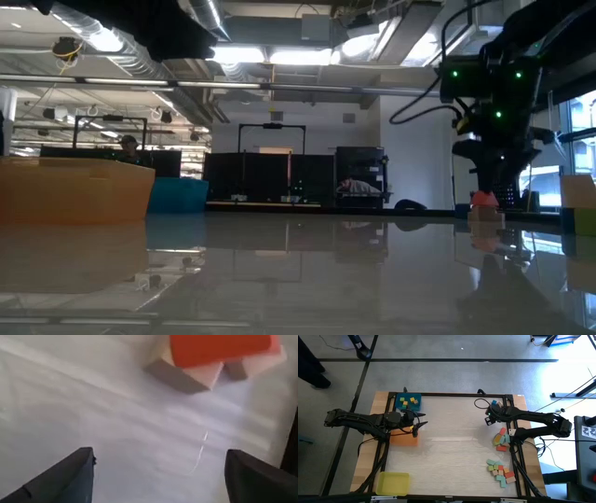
What's the z-distance of the spot at <236, 356> from the camera? About 147 mm.
How far from the spot at <206, 416> is the spot at <199, 464>? About 29 mm.
camera to the spot at <71, 351> distance pls About 172 mm.
I'd like the distance from the camera to the spot at <199, 464>. About 192 mm.
What depth would a depth sensor at the camera report for the spot at <121, 370>? About 180 mm.
Depth reading at the spot at <286, 419>? About 211 mm.
Checking: how far is the spot at <137, 459> from my camera right now? About 181 mm.
